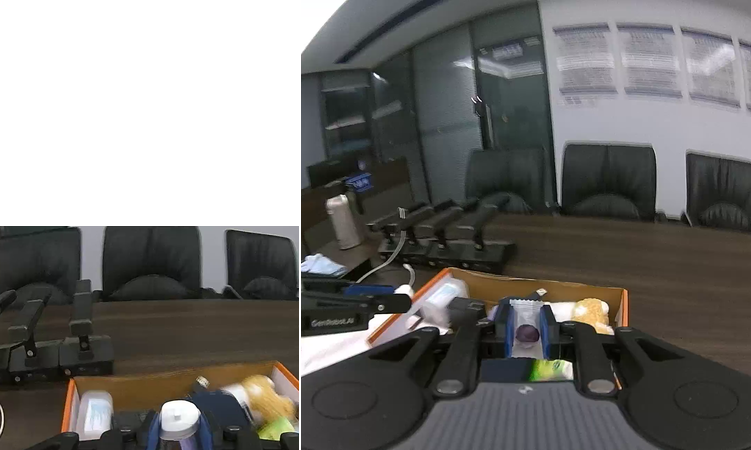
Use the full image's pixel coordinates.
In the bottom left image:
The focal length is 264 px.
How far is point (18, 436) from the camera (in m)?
0.321
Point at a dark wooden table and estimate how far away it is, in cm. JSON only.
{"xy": [252, 334], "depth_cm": 64.6}
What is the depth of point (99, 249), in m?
2.423
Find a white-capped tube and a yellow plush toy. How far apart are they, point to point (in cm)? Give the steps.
White-capped tube: pixel (179, 418), depth: about 13.4 cm
Yellow plush toy: pixel (266, 397), depth: about 35.7 cm
Offset across the image: about 12.6 cm
Depth offset = 35.7 - 13.4 = 22.3 cm
Total distance = sqrt(offset across the image^2 + depth offset^2) = sqrt(12.6^2 + 22.3^2) = 25.6 cm
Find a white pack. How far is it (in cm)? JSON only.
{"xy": [95, 415], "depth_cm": 29.3}
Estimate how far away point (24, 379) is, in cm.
41.3
